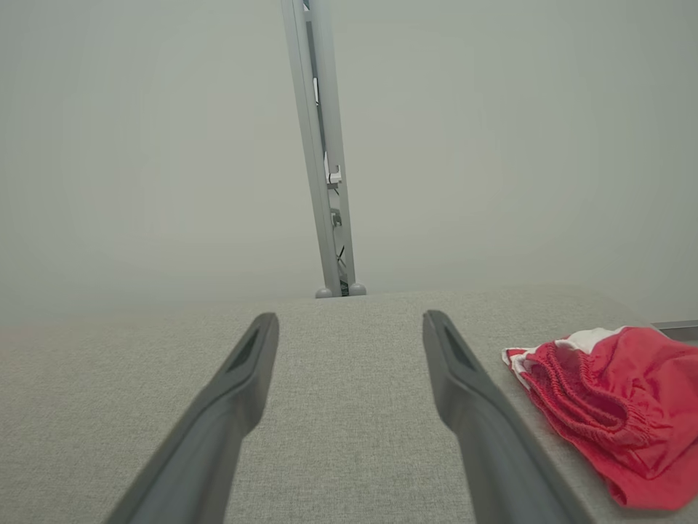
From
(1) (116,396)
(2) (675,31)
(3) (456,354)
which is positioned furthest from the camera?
(2) (675,31)

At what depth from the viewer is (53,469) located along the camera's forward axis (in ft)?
0.869

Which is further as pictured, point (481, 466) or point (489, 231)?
point (489, 231)

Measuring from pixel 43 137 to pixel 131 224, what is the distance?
0.714 ft

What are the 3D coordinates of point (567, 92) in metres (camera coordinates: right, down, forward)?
(0.390, -0.303, 0.660)

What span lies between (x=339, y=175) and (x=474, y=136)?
0.865 ft

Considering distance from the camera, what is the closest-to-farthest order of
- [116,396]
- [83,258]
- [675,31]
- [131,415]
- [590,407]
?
[590,407] → [131,415] → [116,396] → [675,31] → [83,258]

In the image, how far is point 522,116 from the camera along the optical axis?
2.224 feet

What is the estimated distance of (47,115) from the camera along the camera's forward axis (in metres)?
0.673

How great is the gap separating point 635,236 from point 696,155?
17.9 centimetres

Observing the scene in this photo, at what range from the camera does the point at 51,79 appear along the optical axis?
0.652 meters

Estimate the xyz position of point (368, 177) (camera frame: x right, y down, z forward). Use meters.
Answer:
(0.039, -0.167, 0.731)

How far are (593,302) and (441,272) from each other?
1.224 feet

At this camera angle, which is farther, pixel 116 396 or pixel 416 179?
pixel 416 179

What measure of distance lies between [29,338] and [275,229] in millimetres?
443

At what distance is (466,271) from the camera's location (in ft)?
2.628

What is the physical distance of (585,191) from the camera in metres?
0.725

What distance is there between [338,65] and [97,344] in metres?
0.584

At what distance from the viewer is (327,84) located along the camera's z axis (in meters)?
0.672

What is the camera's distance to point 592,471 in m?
0.229

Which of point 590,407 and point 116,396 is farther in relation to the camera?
point 116,396

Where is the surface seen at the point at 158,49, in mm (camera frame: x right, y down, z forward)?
(-332, -368, 642)

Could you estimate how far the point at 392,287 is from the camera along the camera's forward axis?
82.0cm
